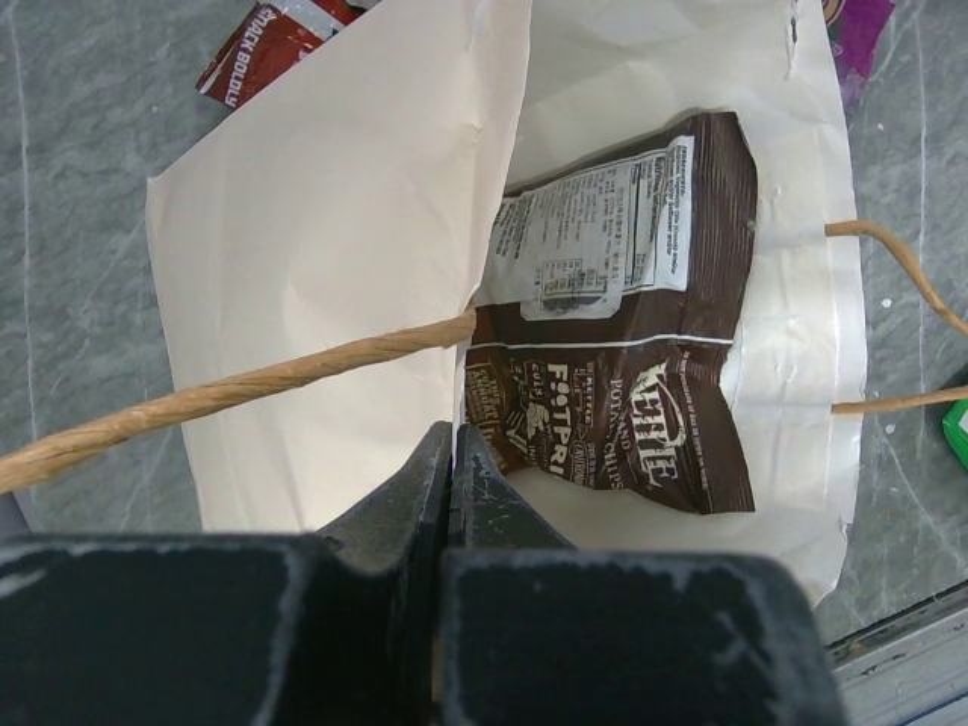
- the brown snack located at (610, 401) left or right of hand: right
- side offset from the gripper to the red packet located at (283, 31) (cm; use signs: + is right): -13.0
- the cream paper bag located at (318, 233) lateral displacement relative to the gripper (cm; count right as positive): -5.9
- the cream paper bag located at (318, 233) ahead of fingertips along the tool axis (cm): 8.3
